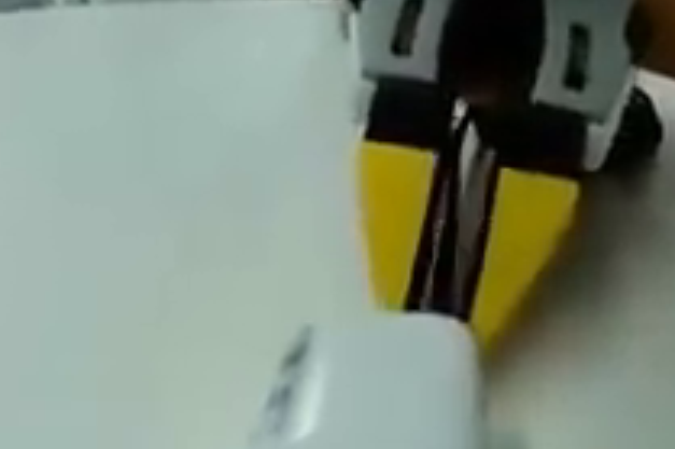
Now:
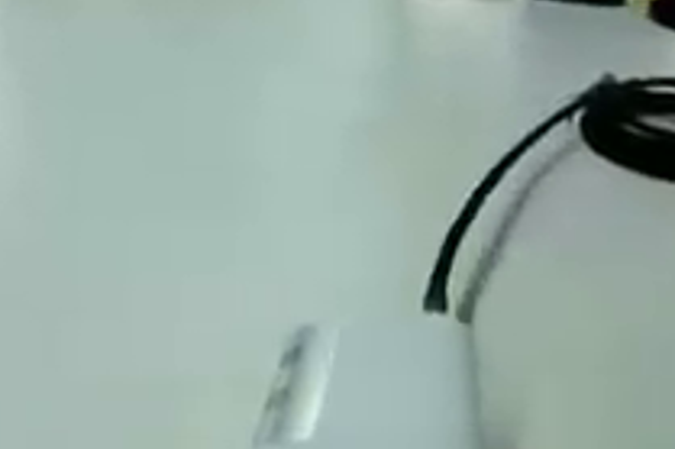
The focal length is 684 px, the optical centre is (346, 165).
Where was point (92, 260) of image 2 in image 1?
[9, 232]
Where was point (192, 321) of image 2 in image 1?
[78, 272]
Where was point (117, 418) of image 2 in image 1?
[6, 339]
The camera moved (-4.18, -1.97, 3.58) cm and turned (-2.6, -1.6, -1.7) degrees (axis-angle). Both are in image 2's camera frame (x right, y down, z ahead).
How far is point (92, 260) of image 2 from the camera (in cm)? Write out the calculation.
Match in image 1: (9, 232)
Lens distortion: too large to triangulate
Depth by eye ≈ 21.1 cm
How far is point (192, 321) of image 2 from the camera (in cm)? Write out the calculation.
Match in image 1: (78, 272)
Lens distortion: too large to triangulate
Depth by eye ≈ 18.2 cm
